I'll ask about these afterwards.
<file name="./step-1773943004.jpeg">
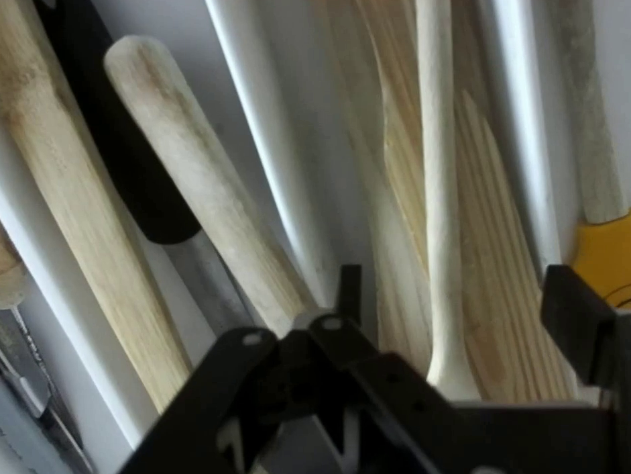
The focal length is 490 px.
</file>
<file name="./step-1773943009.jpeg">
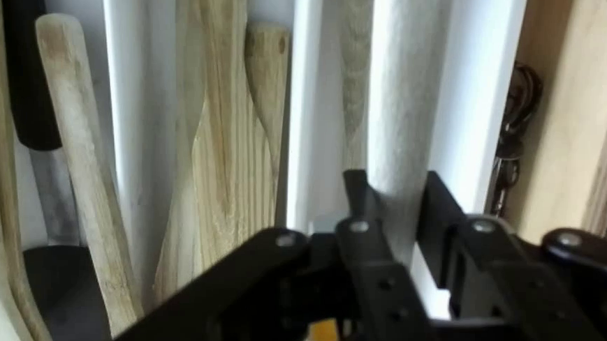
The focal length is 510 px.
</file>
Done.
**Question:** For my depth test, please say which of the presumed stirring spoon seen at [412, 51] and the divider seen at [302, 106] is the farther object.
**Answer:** The divider sits farther back.

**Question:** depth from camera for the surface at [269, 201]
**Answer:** 11.0 inches, roughly.

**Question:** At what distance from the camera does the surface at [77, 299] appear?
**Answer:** Around 12.0 inches.

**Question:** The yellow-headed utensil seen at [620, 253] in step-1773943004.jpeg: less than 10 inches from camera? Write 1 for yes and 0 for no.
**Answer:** 1

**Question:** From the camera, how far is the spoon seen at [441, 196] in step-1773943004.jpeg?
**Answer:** About 6.7 inches from the camera.

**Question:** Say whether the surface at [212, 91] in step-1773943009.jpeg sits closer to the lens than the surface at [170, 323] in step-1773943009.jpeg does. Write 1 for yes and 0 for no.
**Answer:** 0

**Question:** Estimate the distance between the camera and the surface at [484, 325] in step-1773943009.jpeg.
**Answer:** Roughly 3.8 inches from the viewpoint.

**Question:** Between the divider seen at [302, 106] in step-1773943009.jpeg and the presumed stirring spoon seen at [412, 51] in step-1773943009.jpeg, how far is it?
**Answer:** The distance is about 5.2 inches.

